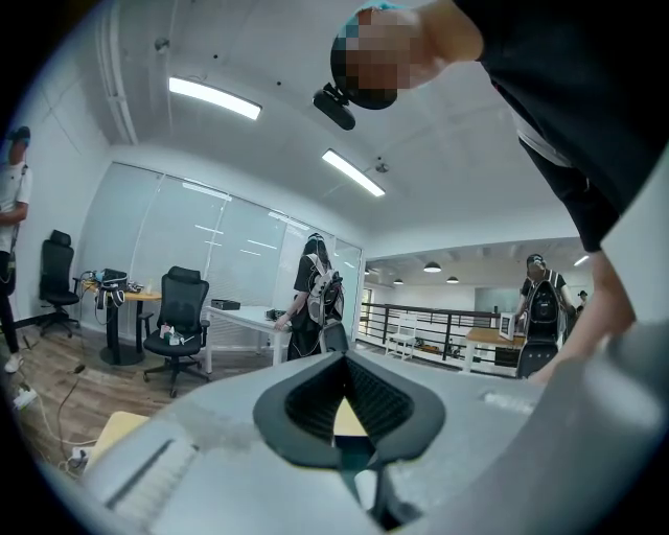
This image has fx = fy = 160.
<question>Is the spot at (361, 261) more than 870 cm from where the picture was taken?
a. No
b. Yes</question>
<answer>a. No</answer>
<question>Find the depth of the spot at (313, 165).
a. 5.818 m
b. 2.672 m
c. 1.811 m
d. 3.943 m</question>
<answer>b. 2.672 m</answer>
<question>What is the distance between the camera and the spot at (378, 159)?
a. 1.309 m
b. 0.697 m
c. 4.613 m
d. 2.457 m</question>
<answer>d. 2.457 m</answer>
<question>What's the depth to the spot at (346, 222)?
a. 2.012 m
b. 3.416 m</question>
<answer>b. 3.416 m</answer>
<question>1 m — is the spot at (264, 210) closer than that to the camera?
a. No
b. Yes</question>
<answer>a. No</answer>
